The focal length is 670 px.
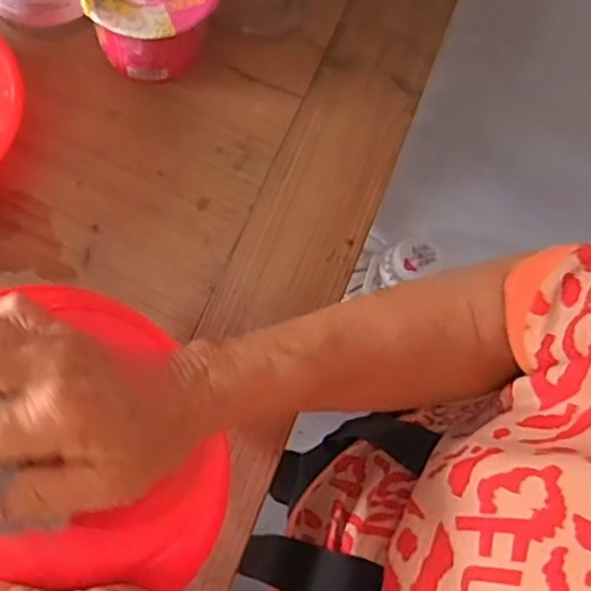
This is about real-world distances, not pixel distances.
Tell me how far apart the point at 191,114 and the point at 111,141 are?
63mm

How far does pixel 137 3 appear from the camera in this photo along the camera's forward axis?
437 mm

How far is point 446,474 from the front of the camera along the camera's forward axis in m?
0.334

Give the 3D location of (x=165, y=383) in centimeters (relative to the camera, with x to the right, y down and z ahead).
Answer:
(-6.1, 3.9, 30.0)

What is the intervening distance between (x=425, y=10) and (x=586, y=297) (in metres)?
0.343

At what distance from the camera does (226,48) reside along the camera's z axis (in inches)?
20.06

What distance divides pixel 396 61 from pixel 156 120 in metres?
0.200

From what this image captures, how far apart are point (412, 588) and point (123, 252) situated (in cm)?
26.2

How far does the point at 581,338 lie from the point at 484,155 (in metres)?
0.631

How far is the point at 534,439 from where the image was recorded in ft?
1.044

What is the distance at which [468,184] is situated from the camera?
0.955 metres

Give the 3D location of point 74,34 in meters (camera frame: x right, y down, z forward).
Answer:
(-0.179, -0.211, 0.499)

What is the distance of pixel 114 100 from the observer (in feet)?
1.582

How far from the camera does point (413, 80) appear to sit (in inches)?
21.27

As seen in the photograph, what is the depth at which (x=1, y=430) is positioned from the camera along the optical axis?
25.0 centimetres

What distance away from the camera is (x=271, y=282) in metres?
0.464

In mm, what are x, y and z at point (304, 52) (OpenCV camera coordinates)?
(3, -194, 526)
